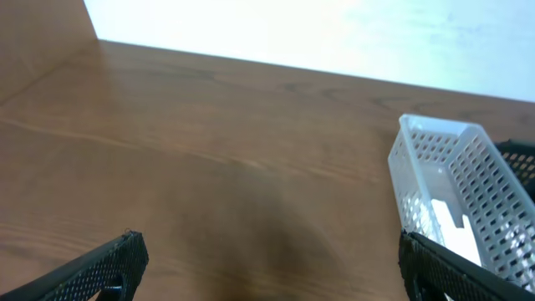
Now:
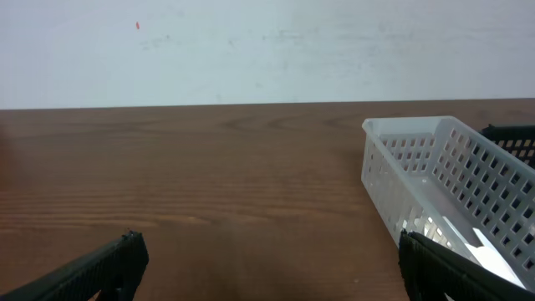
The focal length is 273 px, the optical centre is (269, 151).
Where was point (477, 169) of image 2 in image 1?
[482, 173]
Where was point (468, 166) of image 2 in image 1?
[477, 169]
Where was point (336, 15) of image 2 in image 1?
[407, 0]
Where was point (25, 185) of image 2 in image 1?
[135, 112]
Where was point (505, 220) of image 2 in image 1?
[487, 215]
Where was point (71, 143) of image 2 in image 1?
[162, 82]
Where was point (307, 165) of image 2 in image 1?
[346, 138]
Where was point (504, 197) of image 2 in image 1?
[493, 199]
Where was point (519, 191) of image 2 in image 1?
[504, 198]
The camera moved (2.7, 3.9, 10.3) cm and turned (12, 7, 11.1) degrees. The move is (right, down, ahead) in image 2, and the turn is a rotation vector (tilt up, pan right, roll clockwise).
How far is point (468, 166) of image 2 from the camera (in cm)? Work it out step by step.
In image 1: (477, 169)
Lens distortion: small
Corrected for the turn = (477, 169) rotated by (-12, -7, -11.1) degrees = (437, 188)
Shift in x = 437 - 468 = -31 px
Pixels from centre = 437 - 269 = 168 px
Depth = (focal length * move right - pixels from centre * move ahead) / shift = (273 * 2.7 - 168 * 10.3) / (-31) = (737.1 - 1730.4) / (-31) = -993.3 / (-31) = 32.0 cm
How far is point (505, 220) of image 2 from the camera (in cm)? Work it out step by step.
In image 1: (487, 215)
Lens distortion: small
Corrected for the turn = (487, 215) rotated by (-12, -7, -11.1) degrees = (460, 230)
Shift in x = 460 - 505 = -45 px
Pixels from centre = 460 - 269 = 191 px
Depth = (focal length * move right - pixels from centre * move ahead) / shift = (273 * 2.7 - 191 * 10.3) / (-45) = (737.1 - 1967.3) / (-45) = -1230.2 / (-45) = 27.3 cm
